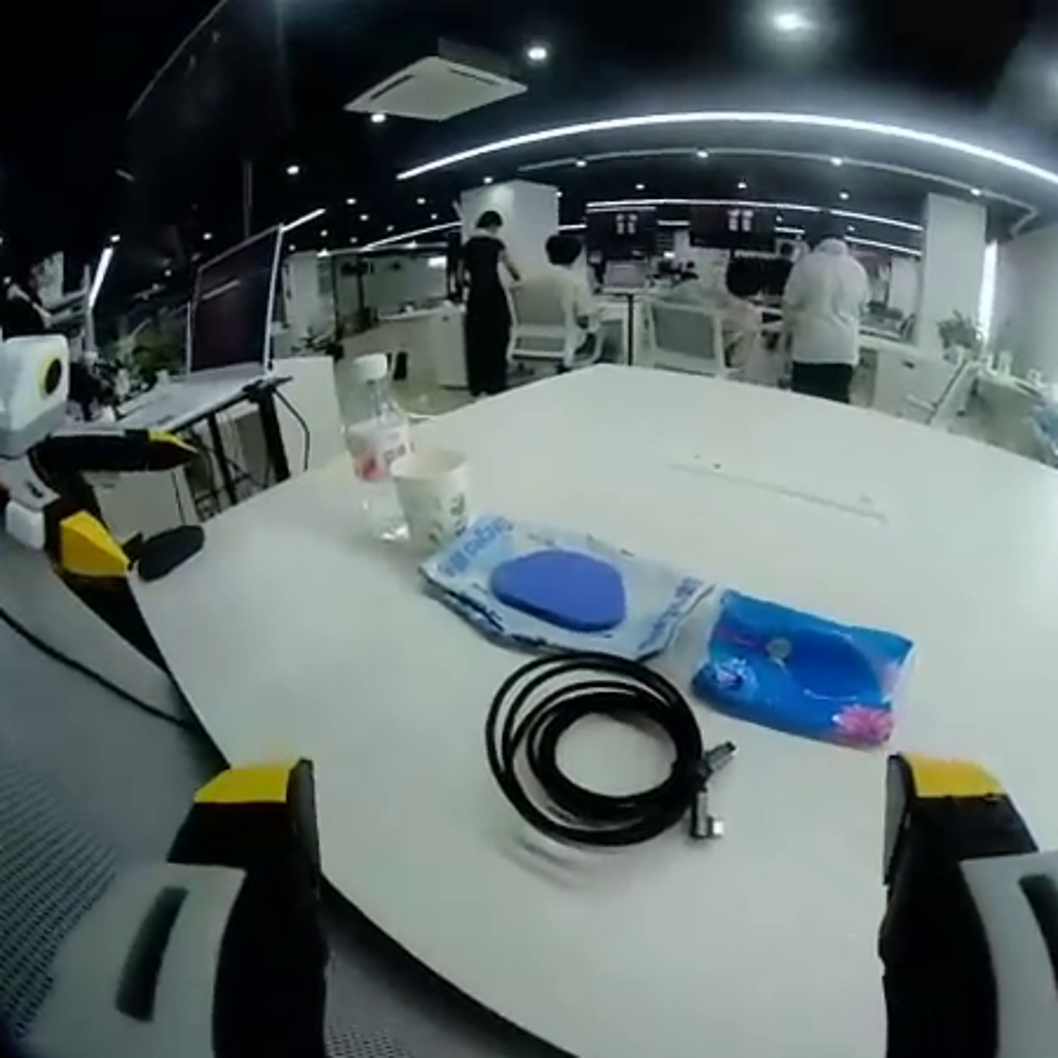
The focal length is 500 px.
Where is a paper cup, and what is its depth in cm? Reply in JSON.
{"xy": [430, 479], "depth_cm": 39.9}
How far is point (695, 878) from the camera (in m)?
0.195
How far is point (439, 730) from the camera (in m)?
0.272
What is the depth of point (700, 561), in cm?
43.4
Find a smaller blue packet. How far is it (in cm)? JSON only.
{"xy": [789, 669], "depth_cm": 29.1}
